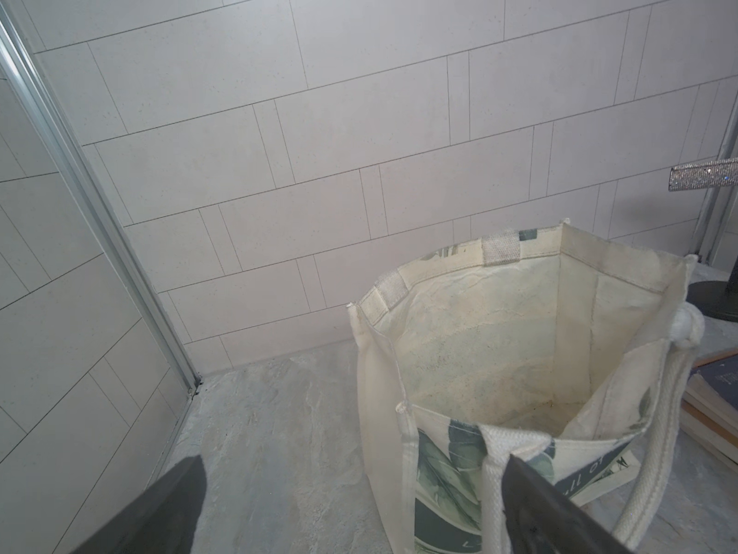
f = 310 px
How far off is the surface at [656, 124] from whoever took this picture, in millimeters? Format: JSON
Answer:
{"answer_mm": 614}
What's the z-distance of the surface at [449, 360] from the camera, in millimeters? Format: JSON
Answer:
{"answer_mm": 357}
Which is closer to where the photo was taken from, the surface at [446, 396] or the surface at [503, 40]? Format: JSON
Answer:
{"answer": "surface at [446, 396]"}
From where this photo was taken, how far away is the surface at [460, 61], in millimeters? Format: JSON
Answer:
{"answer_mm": 527}
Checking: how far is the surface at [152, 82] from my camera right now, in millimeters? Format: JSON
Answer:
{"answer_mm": 483}
